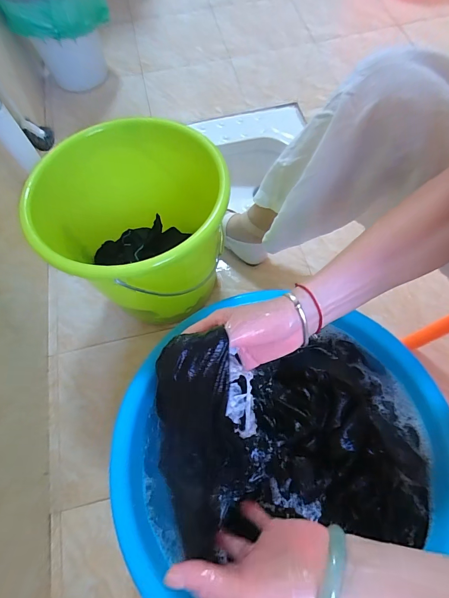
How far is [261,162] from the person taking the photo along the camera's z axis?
101.9 centimetres

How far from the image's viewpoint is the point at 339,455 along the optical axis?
1.527 ft

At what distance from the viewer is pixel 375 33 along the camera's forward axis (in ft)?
3.712

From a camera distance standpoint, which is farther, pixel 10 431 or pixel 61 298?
pixel 61 298

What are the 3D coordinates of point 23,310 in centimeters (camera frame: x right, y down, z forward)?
(-40.1, 2.3, 64.9)

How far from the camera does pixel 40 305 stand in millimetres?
706

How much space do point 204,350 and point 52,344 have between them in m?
0.574

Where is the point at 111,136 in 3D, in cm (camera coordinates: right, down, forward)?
(-19.1, -27.5, 55.0)

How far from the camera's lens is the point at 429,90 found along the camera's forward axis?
0.346 metres

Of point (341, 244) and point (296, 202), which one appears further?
point (341, 244)

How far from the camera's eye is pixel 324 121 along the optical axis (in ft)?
1.432

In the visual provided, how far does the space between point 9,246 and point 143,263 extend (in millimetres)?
398

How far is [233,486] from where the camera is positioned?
0.486 metres

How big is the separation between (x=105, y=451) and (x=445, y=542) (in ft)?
1.845

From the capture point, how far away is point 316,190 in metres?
0.478

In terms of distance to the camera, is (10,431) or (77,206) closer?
(10,431)

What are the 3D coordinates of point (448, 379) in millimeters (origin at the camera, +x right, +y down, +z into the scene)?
(463, 166, 665)

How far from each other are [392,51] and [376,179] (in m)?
0.143

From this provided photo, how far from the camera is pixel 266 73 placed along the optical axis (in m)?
1.084

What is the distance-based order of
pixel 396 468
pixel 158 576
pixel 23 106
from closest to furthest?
pixel 158 576, pixel 396 468, pixel 23 106

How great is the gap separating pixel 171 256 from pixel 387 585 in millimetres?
395

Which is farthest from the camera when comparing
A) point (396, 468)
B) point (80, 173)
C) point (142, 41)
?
point (142, 41)

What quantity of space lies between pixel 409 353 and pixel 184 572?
16.97 inches
